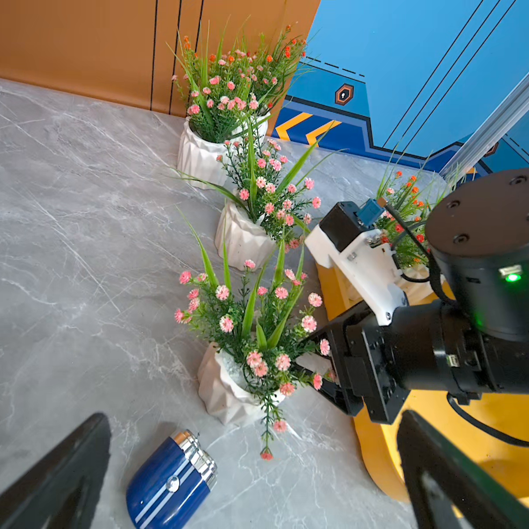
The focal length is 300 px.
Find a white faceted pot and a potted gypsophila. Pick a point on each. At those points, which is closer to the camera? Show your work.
White faceted pot: at (251, 245), depth: about 39.1 cm
Potted gypsophila: at (251, 327), depth: about 26.8 cm
Compare the depths: 26.8 < 39.1
Answer: potted gypsophila
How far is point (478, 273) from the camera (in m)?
0.131
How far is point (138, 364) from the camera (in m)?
0.316
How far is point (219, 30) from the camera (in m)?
0.540
